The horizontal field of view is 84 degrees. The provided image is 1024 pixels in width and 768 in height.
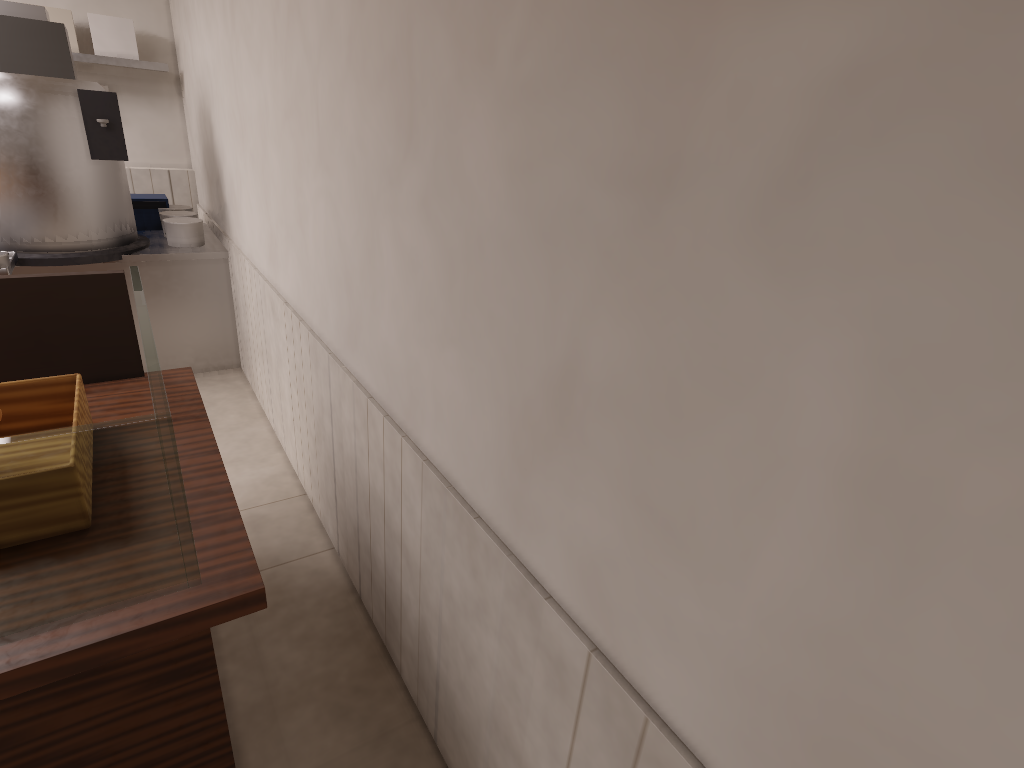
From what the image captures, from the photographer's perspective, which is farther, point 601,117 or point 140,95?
point 140,95

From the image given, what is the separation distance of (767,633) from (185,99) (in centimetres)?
608.5

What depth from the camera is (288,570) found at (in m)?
2.622

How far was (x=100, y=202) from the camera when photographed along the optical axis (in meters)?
3.708

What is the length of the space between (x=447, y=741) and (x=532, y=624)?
0.907 m

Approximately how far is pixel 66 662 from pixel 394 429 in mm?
936

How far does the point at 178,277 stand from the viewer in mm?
4124

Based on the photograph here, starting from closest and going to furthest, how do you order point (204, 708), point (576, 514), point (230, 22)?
point (576, 514) → point (204, 708) → point (230, 22)

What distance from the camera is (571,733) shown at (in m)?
1.180

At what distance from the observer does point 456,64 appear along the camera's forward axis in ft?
3.857

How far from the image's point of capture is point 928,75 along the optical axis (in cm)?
51.2

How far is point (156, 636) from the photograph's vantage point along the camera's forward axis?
1.304 metres

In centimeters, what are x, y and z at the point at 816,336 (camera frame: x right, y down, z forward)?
(34.1, -5.3, 63.5)

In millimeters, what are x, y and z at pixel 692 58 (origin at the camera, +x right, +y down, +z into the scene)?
(226, -408, 710)

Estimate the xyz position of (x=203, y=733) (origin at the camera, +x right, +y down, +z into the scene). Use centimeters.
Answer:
(-87.5, 99.2, 160.7)

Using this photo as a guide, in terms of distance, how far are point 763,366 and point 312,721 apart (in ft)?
6.651

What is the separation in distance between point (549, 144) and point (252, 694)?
2132 millimetres

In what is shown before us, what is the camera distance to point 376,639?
2315 mm

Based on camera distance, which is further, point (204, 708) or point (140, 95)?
point (140, 95)

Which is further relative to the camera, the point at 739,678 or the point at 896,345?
the point at 739,678

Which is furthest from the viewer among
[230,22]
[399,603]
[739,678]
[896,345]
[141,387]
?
[230,22]

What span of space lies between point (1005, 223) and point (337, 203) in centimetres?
186.8

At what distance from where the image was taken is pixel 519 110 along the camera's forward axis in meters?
1.022
